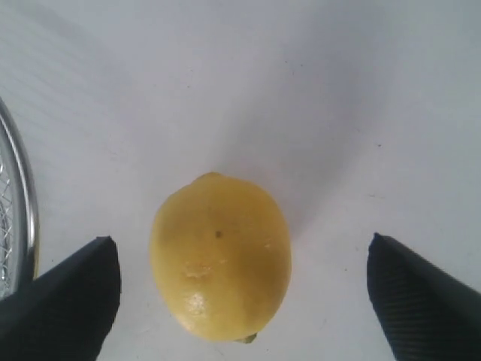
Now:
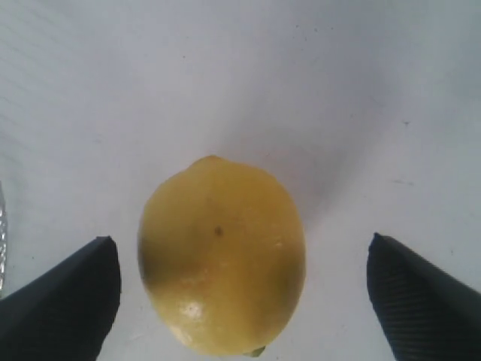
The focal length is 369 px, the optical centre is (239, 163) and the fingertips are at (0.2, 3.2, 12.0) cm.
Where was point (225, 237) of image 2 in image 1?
[223, 239]
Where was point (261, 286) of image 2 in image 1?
[254, 280]
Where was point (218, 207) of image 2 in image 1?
[217, 214]
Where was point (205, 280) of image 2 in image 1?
[207, 274]
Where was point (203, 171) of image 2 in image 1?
[205, 185]
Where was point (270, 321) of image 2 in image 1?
[261, 310]
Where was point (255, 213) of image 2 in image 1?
[248, 219]
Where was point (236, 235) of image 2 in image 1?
[233, 238]
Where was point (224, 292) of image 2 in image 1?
[222, 285]
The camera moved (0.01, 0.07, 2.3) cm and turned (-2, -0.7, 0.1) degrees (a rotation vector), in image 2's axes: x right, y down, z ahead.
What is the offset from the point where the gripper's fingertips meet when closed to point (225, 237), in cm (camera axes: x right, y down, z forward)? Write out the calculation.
In image 1: (223, 239)
Lens distortion: small
With the camera's turn undone = (223, 239) rotated by (2, 0.7, -0.1) degrees = (228, 226)
Shift in y = 226 - 237 = -11 px
Pixels from centre = 226 - 163 = 63 px
Depth = (focal length * move down - pixels from centre * move ahead) / shift = (369 * 0.07 - 63 * 2.3) / (-11) = (25.83 - 144.9) / (-11) = -119.07 / (-11) = 10.8 cm
Right of the camera = (x - centre x) * depth / focal length = (225 - 239) * 10.8 / 369 = -0.4 cm
Down from the camera = (y - centre y) * depth / focal length = (237 - 163) * 10.8 / 369 = 2.2 cm
Offset = (right, down, depth) - fingertips = (-0.4, 2.2, 10.8) - (0.2, 3.2, 12.0) = (-0.6, -1.0, -1.2) cm
Between the fingers? maybe
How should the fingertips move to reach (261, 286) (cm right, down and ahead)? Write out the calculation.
In image 1: (254, 280)
Lens distortion: small
With the camera's turn undone = (254, 280) rotated by (2, 0.7, -0.1) degrees = (259, 266)
Shift in y = 266 - 286 = -20 px
Pixels from centre = 266 - 163 = 103 px
Depth = (focal length * move down - pixels from centre * move ahead) / shift = (369 * 0.07 - 103 * 2.3) / (-20) = (25.83 - 236.9) / (-20) = -211.07 / (-20) = 10.6 cm
Right of the camera = (x - centre x) * depth / focal length = (261 - 239) * 10.6 / 369 = 0.6 cm
Down from the camera = (y - centre y) * depth / focal length = (286 - 163) * 10.6 / 369 = 3.5 cm
Offset = (right, down, depth) - fingertips = (0.6, 3.5, 10.6) - (0.2, 3.2, 12.0) = (0.4, 0.3, -1.4) cm
Between the fingers? yes
